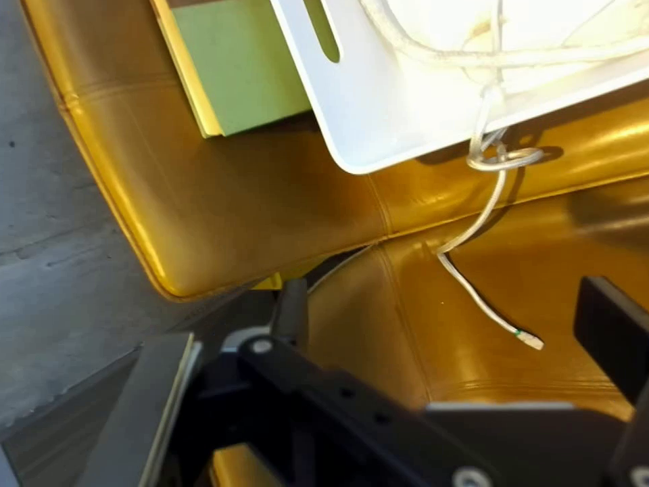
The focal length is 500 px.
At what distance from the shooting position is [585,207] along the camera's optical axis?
459 millimetres

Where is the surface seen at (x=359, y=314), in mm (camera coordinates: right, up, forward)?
(39, -78, 541)

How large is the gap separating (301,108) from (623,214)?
0.312 metres

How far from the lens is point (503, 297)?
53.1cm

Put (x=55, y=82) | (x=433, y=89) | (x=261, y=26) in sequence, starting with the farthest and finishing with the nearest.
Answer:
1. (x=433, y=89)
2. (x=261, y=26)
3. (x=55, y=82)

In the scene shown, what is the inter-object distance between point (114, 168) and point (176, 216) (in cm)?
5.7

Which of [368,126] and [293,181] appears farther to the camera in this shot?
[293,181]

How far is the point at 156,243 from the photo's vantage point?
0.391 metres

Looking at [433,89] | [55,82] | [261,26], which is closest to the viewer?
[55,82]

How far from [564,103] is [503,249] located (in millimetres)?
231

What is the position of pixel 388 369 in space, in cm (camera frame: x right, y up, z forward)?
(7.4, -14.5, 56.8)

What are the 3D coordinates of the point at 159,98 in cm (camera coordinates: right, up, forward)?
(-13.5, 12.0, 41.8)

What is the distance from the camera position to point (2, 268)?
50.7 centimetres

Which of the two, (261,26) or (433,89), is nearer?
(261,26)

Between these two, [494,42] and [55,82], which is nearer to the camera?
[55,82]

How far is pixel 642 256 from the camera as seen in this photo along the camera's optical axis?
0.446m

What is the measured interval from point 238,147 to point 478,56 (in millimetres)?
244

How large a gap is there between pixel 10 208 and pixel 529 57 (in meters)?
0.521

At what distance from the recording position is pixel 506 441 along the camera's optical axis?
8.5 centimetres

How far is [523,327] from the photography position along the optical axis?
0.530 meters

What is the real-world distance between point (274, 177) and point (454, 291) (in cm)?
24.1

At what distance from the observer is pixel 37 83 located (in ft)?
1.746

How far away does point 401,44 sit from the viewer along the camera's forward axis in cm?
49.1
